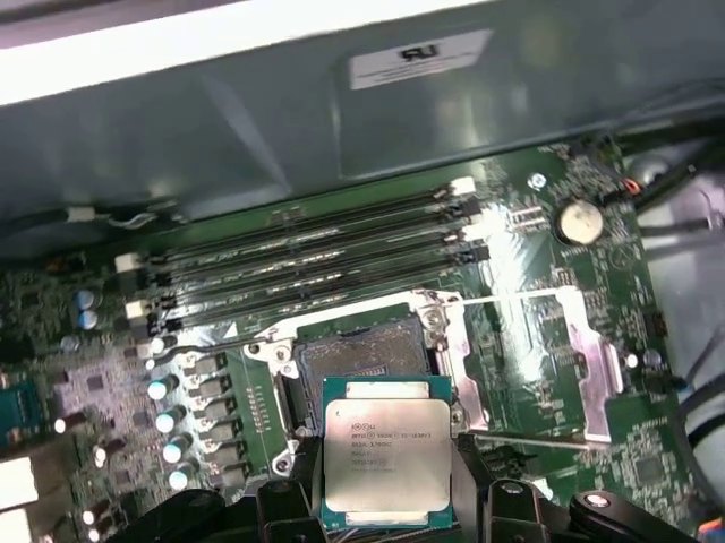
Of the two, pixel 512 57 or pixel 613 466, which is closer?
pixel 512 57

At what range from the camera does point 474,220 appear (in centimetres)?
20.1

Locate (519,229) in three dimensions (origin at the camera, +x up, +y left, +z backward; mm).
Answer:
(23, -75, -212)

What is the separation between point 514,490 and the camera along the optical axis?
0.105m

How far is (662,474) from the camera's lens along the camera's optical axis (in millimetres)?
213

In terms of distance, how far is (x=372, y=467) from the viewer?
15.2cm

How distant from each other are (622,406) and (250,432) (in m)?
0.177

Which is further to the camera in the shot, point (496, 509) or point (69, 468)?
point (69, 468)

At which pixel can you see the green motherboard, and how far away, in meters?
(544,282), 0.212 meters

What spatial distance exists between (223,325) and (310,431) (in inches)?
2.49

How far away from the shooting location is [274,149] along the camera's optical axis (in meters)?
0.141

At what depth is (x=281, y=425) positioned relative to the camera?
0.208 meters

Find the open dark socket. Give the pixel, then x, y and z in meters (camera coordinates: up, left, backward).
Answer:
[358,360], at (-0.038, 0.001, -0.206)

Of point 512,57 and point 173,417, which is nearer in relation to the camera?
point 512,57

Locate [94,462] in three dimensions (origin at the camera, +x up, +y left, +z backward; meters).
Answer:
(-0.085, 0.123, -0.205)

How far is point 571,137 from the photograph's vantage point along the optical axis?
0.691 ft

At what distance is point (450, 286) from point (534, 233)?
0.047 meters

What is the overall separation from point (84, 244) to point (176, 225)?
42 millimetres

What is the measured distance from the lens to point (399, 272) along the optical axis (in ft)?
0.678

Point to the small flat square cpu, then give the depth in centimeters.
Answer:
[384,463], 15.2 centimeters
